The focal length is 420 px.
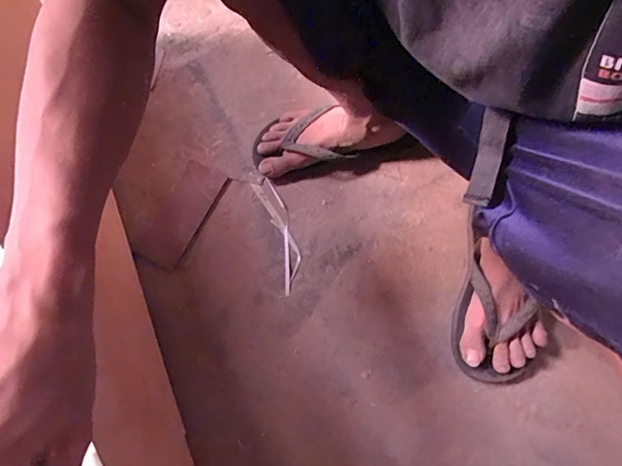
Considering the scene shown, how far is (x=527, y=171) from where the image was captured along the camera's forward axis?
1.204ft

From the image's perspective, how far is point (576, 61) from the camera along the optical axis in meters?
0.263

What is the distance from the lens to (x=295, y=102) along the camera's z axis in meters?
0.743

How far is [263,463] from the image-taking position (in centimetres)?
55.9

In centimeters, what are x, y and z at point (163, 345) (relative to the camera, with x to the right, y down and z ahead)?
(-21.8, 16.5, 60.0)

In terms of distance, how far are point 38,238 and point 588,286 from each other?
33.1 centimetres

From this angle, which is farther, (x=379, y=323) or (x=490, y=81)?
(x=379, y=323)

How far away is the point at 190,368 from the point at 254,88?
48.3 cm

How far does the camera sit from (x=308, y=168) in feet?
2.265

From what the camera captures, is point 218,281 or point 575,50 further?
point 218,281

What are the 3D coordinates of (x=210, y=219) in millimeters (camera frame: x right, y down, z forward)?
(-163, -21, 668)

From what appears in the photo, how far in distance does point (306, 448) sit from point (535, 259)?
0.412 m

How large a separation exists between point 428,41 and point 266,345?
0.454 m

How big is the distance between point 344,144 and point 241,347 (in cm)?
34.3

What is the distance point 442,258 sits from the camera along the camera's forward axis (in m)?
0.658

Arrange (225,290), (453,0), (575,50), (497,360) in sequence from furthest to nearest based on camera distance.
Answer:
(225,290)
(497,360)
(453,0)
(575,50)

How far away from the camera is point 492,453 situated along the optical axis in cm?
58.1

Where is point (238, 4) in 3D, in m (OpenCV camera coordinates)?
(-0.062, -0.195, 0.353)

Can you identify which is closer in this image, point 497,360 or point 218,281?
point 497,360

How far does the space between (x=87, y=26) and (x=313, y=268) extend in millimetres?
453

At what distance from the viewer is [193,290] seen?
633mm

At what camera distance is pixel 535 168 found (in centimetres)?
35.9

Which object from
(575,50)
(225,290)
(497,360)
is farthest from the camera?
(225,290)
